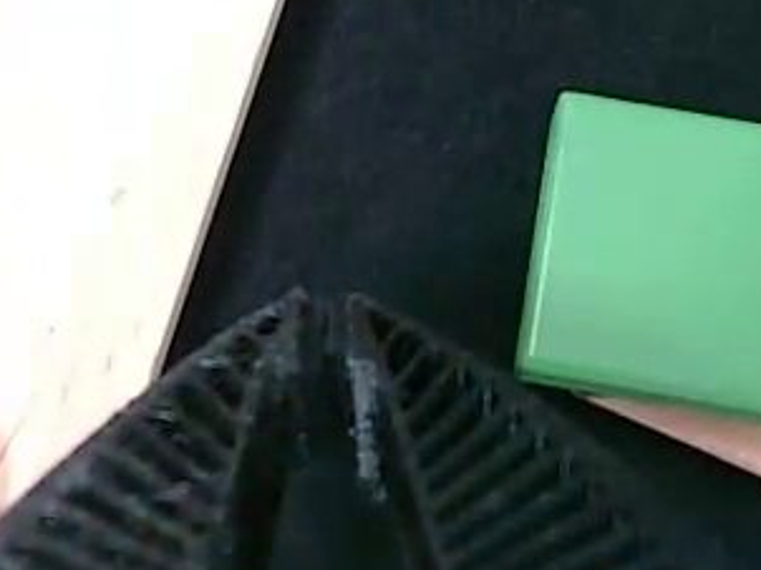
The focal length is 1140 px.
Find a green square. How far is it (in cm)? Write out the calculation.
Position in the image: (681, 268)
Opposite edges: (667, 400), (714, 117)
Apparent span = √((714 - 667)² + (400 - 117)²) = 287 px
Real span ≈ 3.4 cm
Depth = focal length · real span / apparent span = 1140 · 3.4 / 287 = 13.5 cm
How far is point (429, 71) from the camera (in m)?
0.14
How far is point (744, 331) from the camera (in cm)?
13.0
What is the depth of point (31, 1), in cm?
13.8
